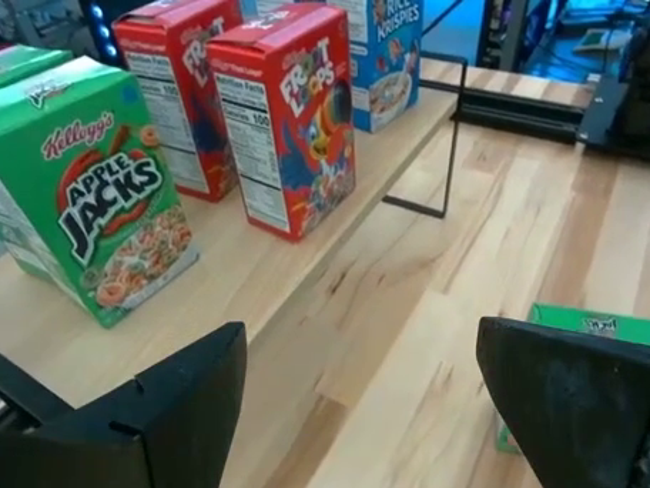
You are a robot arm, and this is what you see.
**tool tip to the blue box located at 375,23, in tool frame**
The gripper-frame move from the fingertips to the blue box located at 375,23 is 1.2 inches right, 4.0 inches up and 10.6 inches forward.

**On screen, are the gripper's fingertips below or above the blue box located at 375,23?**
The gripper's fingertips appear below the blue box located at 375,23 in the picture.

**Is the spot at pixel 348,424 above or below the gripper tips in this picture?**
The spot at pixel 348,424 appears below the gripper tips in the picture.

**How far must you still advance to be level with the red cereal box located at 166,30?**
Ignoring sideways offset, the red cereal box located at 166,30 is ahead of the fingertips along the tool axis by 7.4 inches.

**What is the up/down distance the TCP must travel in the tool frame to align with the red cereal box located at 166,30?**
To bring the jaws onto the red cereal box located at 166,30 vertically in the wrist view, the gripper should travel 3.5 inches up.

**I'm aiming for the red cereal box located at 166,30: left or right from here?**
Horizontally, the red cereal box located at 166,30 is offset from the gripper to the left.

